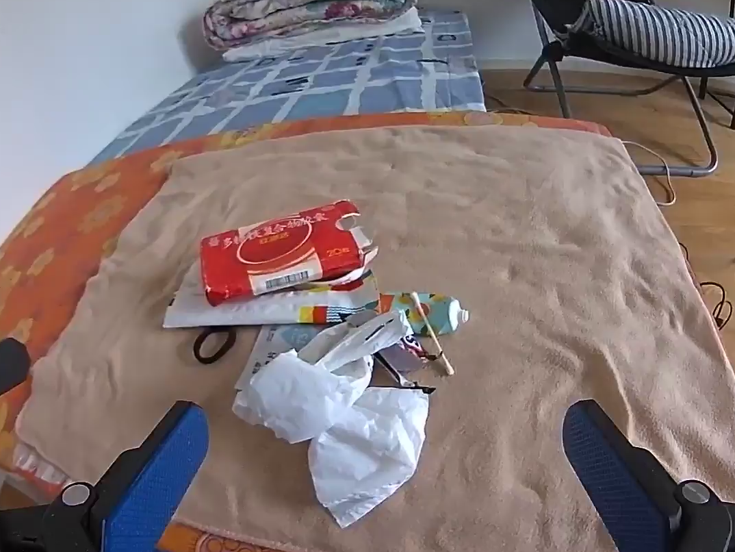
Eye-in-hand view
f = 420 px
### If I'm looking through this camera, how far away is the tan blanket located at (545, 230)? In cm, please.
Approx. 38.8 centimetres

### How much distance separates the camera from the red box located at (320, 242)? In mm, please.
Approx. 359 millimetres

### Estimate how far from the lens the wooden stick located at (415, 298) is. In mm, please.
Approx. 330 millimetres

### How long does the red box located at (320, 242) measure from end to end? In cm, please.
Approx. 14.7 centimetres

